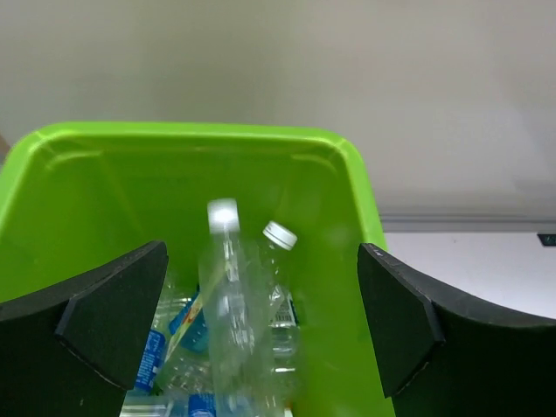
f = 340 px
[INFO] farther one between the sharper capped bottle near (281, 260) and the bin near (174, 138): the sharper capped bottle
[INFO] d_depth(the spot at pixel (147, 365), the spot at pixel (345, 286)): 107 millimeters
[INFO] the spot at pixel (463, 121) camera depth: 509 millimeters
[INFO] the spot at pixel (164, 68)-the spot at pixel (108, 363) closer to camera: the spot at pixel (108, 363)
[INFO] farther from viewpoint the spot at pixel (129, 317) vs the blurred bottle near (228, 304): the blurred bottle near (228, 304)
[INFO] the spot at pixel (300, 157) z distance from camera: 335 millimeters
